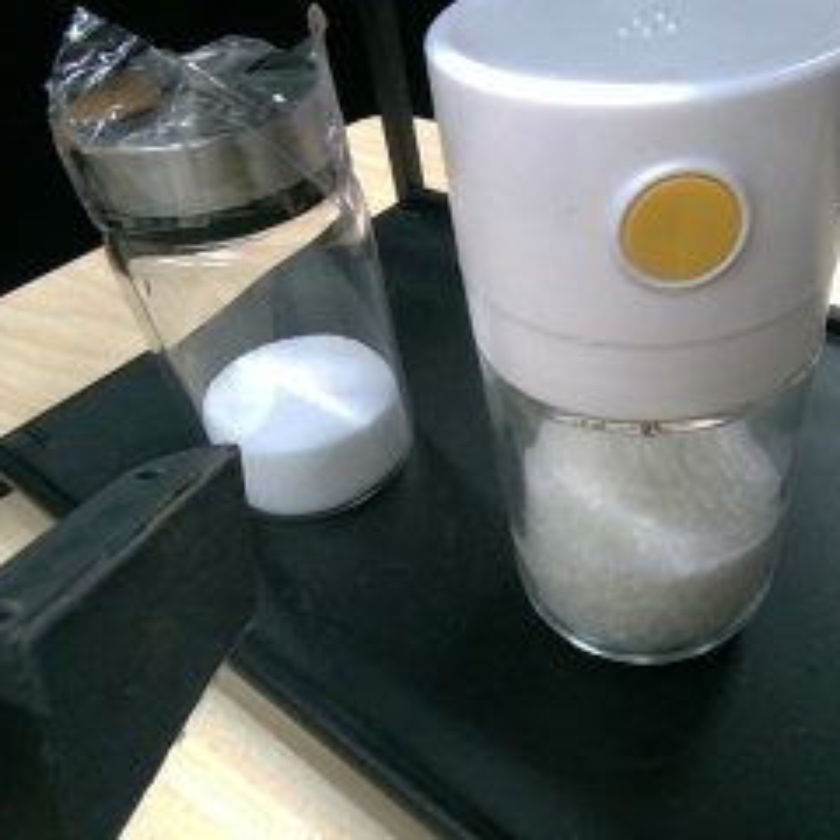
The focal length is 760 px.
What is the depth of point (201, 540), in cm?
7.3
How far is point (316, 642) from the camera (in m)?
0.182
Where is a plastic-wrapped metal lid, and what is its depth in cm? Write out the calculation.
Location: (211, 169)
Endpoints: (52, 124), (330, 90)
Span in pixels = √((330 − 52)² + (124 − 90)²) = 280 px
Physical span ≈ 5.3 cm
Depth = focal length × physical span / span in pixels = 760 × 5.3 / 280 = 14.4 cm
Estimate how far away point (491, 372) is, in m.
0.126
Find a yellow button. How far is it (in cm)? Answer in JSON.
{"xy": [684, 229], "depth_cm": 9.0}
